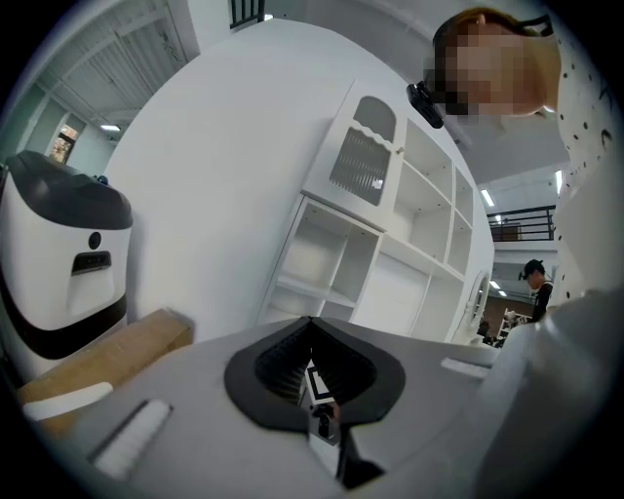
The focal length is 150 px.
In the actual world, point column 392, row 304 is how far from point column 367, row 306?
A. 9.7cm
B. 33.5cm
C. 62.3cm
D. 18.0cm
D

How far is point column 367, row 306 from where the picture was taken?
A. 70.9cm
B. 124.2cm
A

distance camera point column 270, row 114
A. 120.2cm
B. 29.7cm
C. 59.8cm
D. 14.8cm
C

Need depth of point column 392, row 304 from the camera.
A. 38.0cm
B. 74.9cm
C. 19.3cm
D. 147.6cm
B

